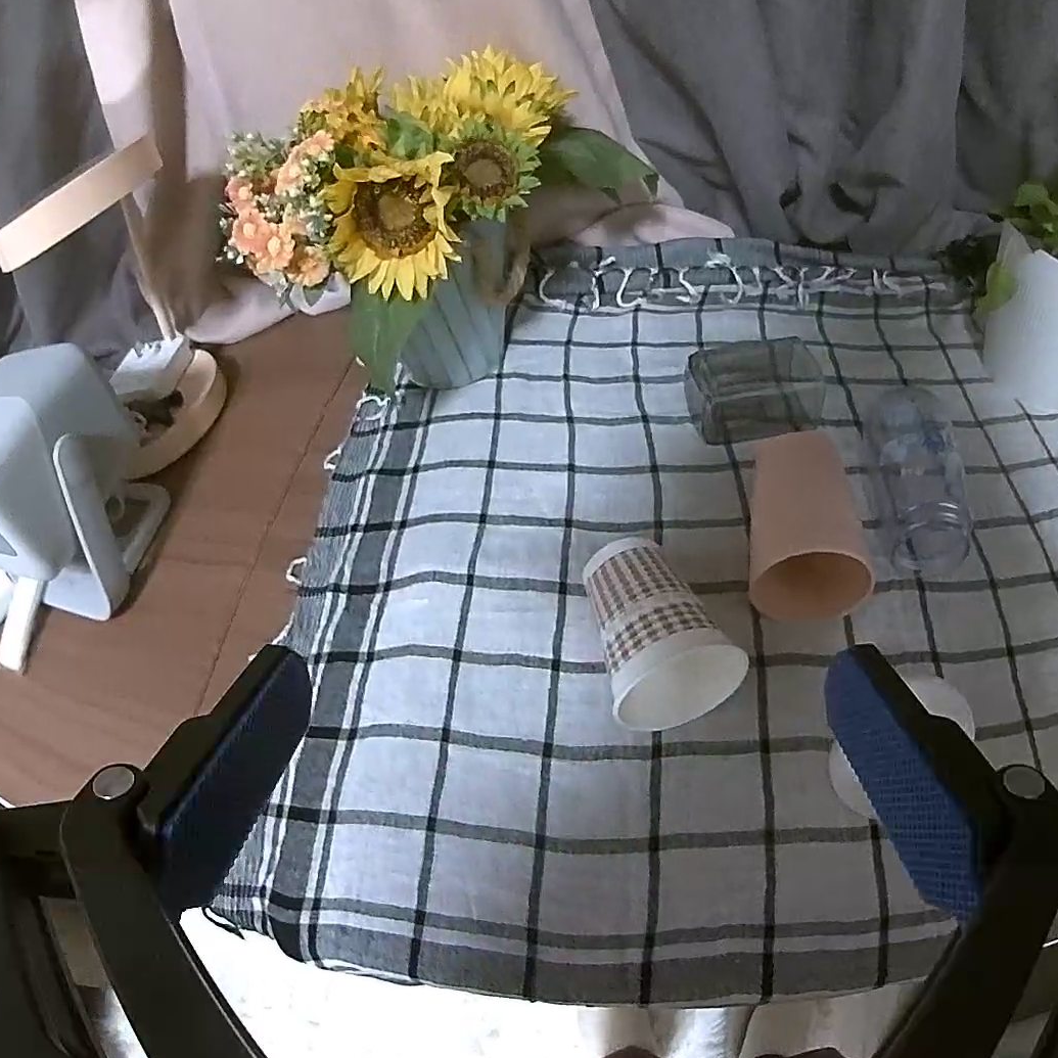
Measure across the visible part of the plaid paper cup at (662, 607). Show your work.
Real size: about 10.6 cm
Edges: (647, 540), (689, 722)
Size in pixels = sqrt((689 - 647)^2 + (722 - 540)^2) = 187 px
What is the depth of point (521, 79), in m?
0.404
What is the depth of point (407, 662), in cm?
37.0
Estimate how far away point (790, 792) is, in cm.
29.2
